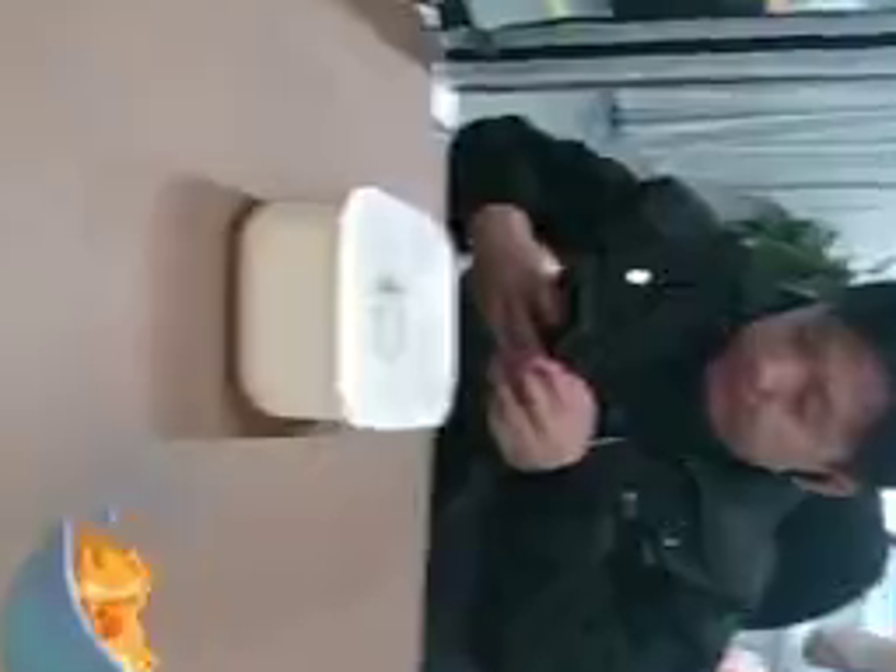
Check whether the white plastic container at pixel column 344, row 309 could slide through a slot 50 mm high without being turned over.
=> no
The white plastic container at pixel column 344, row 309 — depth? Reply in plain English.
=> The white plastic container at pixel column 344, row 309 is at a depth of 641 mm.
